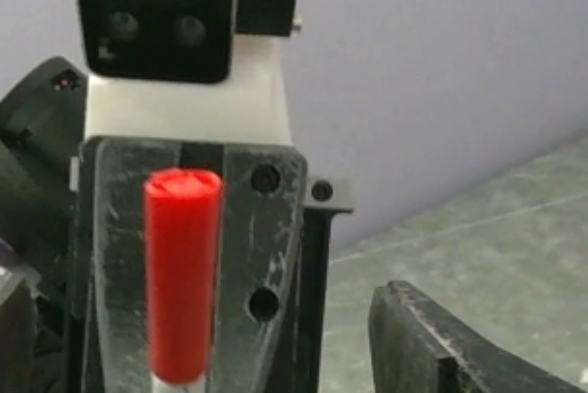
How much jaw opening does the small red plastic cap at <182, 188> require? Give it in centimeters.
1.1 centimeters
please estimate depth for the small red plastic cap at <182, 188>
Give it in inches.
5.3 inches
